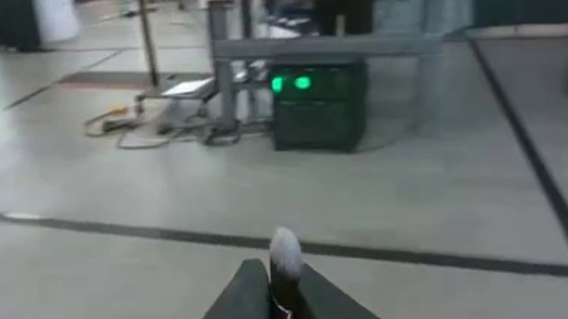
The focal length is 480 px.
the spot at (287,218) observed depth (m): 2.08
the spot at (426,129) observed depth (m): 2.89
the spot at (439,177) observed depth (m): 2.37
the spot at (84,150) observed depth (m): 2.84
